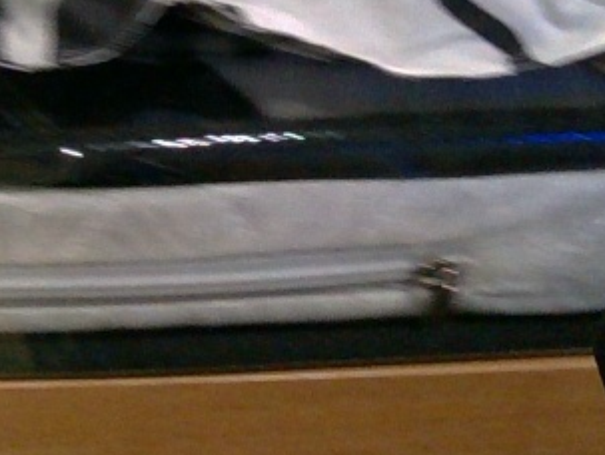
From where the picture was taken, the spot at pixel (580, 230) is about 9.6 in away.
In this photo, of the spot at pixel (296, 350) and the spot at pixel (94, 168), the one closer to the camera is the spot at pixel (94, 168).
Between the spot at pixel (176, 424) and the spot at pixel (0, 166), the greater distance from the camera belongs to the spot at pixel (176, 424).
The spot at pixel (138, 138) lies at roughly 8.1 in from the camera.
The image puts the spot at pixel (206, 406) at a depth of 9.7 in.
